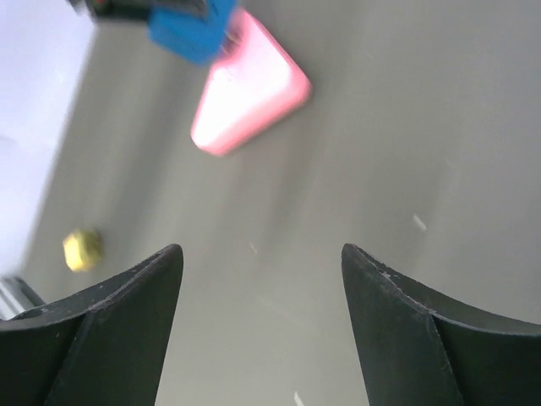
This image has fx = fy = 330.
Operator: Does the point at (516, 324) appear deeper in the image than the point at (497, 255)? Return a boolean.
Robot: False
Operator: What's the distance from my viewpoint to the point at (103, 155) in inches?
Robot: 19.4 inches
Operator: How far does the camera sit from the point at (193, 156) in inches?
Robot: 15.5 inches
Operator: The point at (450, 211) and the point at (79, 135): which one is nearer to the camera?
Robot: The point at (450, 211)
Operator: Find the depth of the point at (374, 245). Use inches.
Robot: 10.7 inches
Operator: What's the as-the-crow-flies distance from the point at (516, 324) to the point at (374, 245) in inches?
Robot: 8.2 inches
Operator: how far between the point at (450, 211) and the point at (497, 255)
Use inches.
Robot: 1.7 inches
